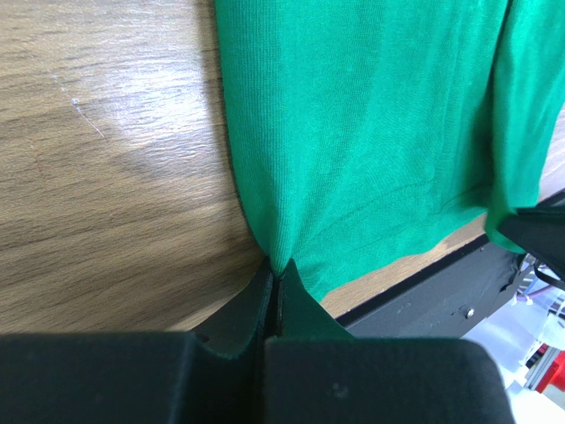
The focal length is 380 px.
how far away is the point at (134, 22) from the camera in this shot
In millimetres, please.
87
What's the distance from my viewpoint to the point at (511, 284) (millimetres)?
411
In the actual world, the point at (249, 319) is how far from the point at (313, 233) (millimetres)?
71
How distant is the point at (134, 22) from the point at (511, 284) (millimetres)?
450
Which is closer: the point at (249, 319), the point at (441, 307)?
point at (249, 319)
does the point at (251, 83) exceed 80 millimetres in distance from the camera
yes
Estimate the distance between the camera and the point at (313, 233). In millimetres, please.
151
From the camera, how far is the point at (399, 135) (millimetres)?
161
